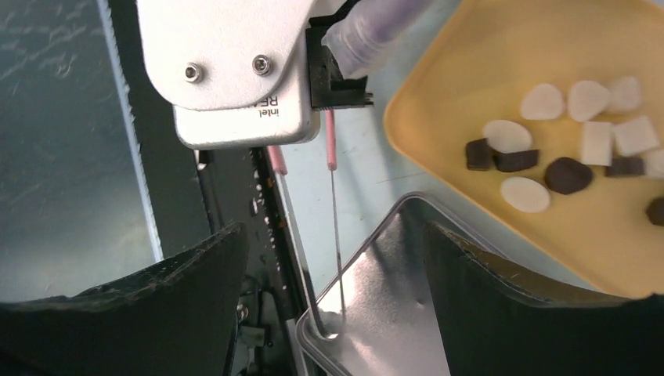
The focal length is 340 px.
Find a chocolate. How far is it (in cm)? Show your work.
Pixel: (568, 175)
Edges: (560, 192), (576, 160)
Apparent span = √((576 - 560)² + (192 - 160)²) = 36 px
Actual span ≈ 3.0 cm
Depth = focal length × actual span / apparent span = 340 × 3.0 / 36 = 28.3 cm
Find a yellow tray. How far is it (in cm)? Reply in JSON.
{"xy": [513, 45], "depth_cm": 30.4}
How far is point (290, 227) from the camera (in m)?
0.333
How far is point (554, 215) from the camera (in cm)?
29.3
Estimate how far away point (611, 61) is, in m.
0.290
